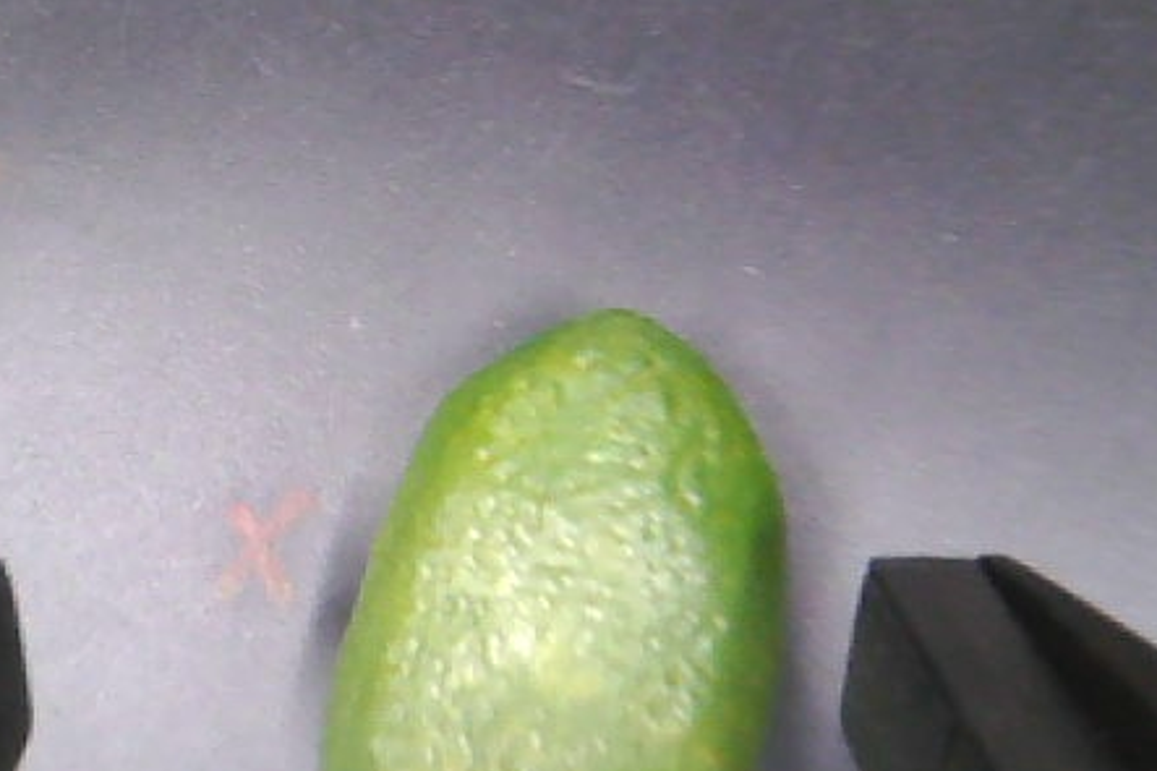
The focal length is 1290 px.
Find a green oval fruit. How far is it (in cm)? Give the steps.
Pixel: (565, 636)
Edges: (362, 590), (766, 716)
Apparent size = √((766 - 362)² + (716 - 590)²) = 423 px
Physical size ≈ 5.4 cm
Depth = focal length · physical size / apparent size = 1290 · 5.4 / 423 = 16.5 cm
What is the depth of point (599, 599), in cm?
15.9
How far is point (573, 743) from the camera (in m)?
0.155
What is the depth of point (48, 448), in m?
0.218
